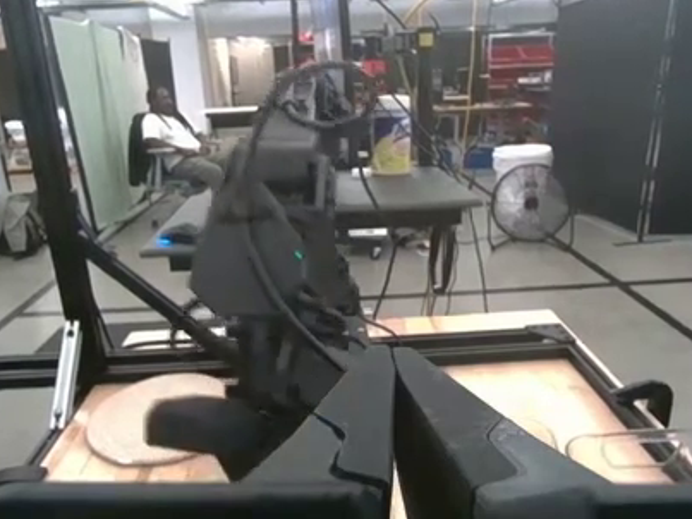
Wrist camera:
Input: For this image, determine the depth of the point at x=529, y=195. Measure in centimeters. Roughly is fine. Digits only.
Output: 416
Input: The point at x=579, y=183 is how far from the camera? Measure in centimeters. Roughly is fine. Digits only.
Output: 448
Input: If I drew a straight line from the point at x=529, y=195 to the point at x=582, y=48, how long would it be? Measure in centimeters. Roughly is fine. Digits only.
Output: 123
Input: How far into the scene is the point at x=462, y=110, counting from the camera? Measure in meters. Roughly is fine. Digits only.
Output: 5.20
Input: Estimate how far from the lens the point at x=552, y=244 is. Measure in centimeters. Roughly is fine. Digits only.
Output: 397
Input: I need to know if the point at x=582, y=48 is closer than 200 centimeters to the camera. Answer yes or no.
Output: No.
